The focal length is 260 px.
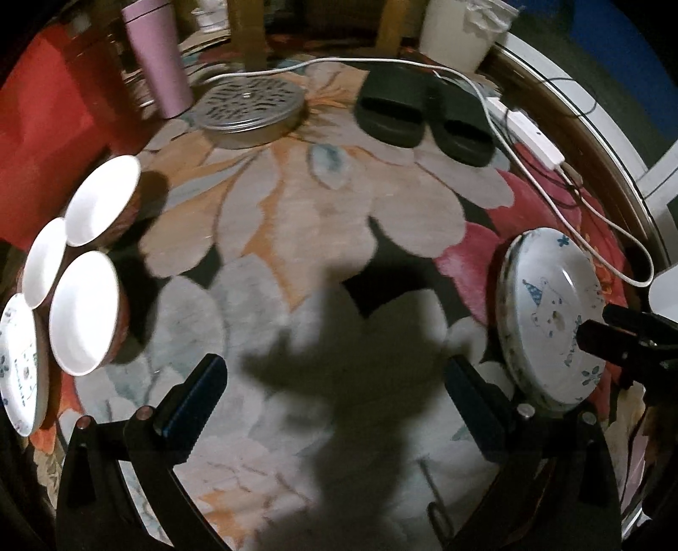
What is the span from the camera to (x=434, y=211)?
254 millimetres

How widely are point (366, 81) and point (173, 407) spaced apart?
0.398 metres

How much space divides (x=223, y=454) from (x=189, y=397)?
5.38 inches

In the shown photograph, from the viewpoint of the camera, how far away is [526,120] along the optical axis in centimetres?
33.7

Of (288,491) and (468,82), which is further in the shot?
(468,82)

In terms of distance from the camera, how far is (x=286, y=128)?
0.874 ft

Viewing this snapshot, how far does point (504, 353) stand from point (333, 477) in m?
0.176

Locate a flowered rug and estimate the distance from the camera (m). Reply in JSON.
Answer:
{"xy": [295, 221], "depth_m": 0.235}

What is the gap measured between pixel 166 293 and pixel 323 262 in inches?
5.80

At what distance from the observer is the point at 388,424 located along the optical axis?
181 millimetres

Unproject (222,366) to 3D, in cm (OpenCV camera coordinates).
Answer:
(-4.9, 3.6, 10.0)

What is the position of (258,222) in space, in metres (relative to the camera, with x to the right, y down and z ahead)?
(-0.074, -0.056, 0.231)

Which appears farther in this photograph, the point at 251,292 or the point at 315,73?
the point at 315,73

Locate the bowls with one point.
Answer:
(82, 314)

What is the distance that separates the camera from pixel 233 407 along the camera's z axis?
176 millimetres

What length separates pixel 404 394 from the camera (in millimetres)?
190

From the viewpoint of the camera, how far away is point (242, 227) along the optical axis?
228 mm

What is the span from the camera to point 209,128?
229mm
